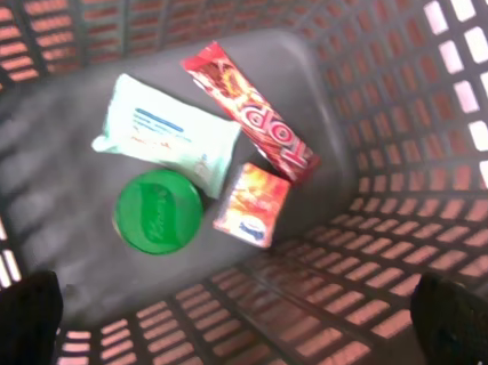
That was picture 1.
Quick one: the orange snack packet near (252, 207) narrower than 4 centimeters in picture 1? No.
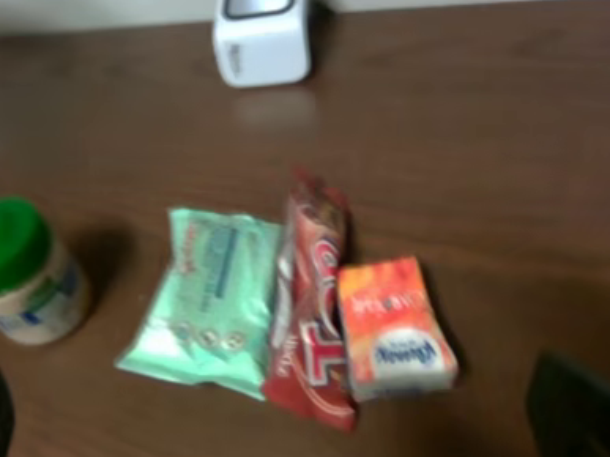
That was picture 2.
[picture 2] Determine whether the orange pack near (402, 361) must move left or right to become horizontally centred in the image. Left.
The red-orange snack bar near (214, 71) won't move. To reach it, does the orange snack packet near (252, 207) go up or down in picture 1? Up.
